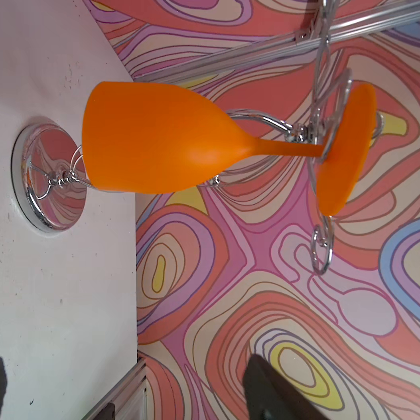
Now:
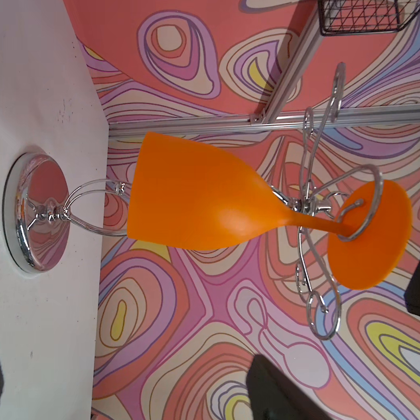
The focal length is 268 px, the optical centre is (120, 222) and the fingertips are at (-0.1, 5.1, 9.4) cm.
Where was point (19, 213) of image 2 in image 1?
[26, 181]
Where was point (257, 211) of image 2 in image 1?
[215, 145]
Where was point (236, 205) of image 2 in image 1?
[192, 142]
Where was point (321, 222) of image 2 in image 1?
[295, 148]
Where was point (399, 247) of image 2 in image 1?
[360, 160]
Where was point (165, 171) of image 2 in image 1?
[111, 121]
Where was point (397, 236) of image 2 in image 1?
[359, 147]
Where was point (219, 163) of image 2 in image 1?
[171, 103]
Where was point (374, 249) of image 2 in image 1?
[343, 167]
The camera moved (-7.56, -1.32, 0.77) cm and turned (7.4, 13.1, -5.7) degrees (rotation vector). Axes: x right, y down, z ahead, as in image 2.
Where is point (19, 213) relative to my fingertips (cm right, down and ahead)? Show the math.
In image 1: (26, 181)
Lens distortion: small
Without the rotation = (26, 181) rotated by (-7.4, -13.1, 5.7) degrees = (-45, 200)
Parallax in x = -45 - 19 = -64 px
Pixels from centre = -45 - 120 = -165 px
Depth = (focal length · move right - pixels from centre · move ahead) / parallax = (268 · (-7.56) - (-165) · 0.77) / (-64) = (-2026.08 - (-127.05)) / (-64) = -1899.03 / (-64) = 29.7 cm
Right of the camera = (x - centre x) · depth / focal length = (19 - 120) · 29.7 / 268 = -11.2 cm
Down from the camera = (y - centre y) · depth / focal length = (213 - 222) · 29.7 / 268 = -1.0 cm
From the fingertips = (right, down, depth) - fingertips = (-11.2, -1.0, 29.7) - (-0.1, 5.1, 9.4) = (-11.1, -6.1, 20.3) cm
Is that point where the fingertips would close? no
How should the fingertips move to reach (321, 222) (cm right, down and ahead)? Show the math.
In image 1: (295, 148)
Lens distortion: small
Without the rotation = (295, 148) rotated by (-7.4, -13.1, 5.7) degrees = (219, 203)
Parallax in x = 219 - 321 = -102 px
Pixels from centre = 219 - 120 = 99 px
Depth = (focal length · move right - pixels from centre · move ahead) / parallax = (268 · (-7.56) - 99 · 0.77) / (-102) = (-2026.08 - 76.23) / (-102) = -2102.31 / (-102) = 20.6 cm
Right of the camera = (x - centre x) · depth / focal length = (321 - 120) · 20.6 / 268 = 15.5 cm
Down from the camera = (y - centre y) · depth / focal length = (222 - 222) · 20.6 / 268 = 0.0 cm
From the fingertips = (right, down, depth) - fingertips = (15.5, 0.0, 20.6) - (-0.1, 5.1, 9.4) = (15.6, -5.1, 11.2) cm
Is that point where the fingertips would close? no
